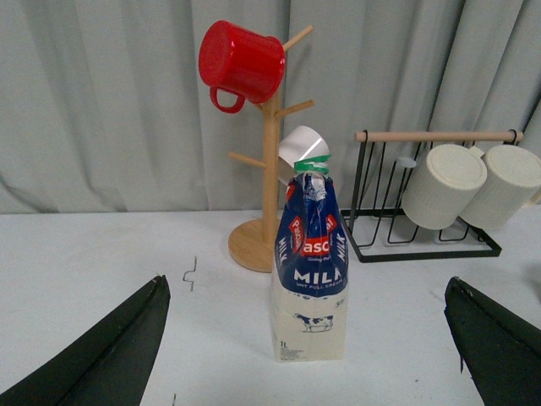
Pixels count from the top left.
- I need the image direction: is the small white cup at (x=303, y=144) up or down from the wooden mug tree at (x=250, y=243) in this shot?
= up
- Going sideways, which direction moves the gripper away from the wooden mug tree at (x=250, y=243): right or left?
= right
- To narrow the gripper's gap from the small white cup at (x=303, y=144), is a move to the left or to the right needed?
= right
